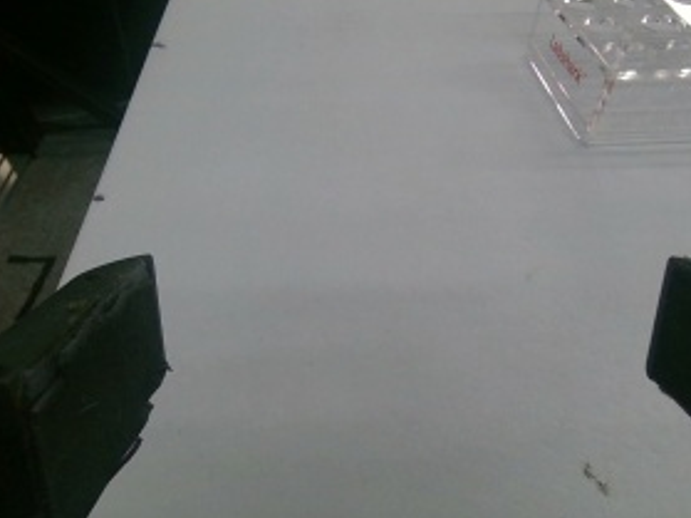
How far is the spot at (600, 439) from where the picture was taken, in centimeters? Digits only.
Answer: 13.9
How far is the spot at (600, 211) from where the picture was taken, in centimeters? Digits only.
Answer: 19.9
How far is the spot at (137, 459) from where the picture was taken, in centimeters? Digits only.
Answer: 13.6
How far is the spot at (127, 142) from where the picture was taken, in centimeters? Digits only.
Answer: 23.0
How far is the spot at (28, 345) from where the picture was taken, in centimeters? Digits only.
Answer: 6.5
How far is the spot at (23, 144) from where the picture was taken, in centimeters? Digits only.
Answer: 128.2
